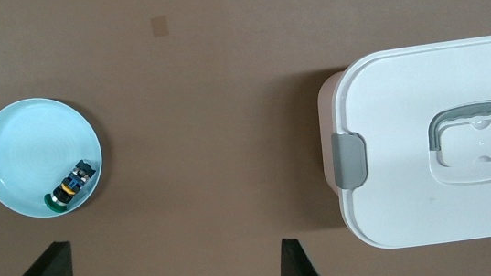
gripper aperture needed for the grey latch at x=349, y=158? I need it in millimetres. Number only. -> 36
Range to the grey latch at x=349, y=158? I need it in millimetres. Number only. -> 400
What does the grey latch at x=349, y=158 measure lengthwise? I need it in millimetres. Number only. -> 64
How far off is the pale blue plate from whoever took this picture? I need it in millimetres. Number only. -> 548
